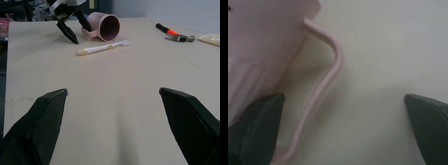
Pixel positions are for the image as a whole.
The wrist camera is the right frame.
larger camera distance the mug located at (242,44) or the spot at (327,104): spot at (327,104)
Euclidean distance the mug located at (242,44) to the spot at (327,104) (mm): 57
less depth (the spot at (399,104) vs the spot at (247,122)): spot at (247,122)
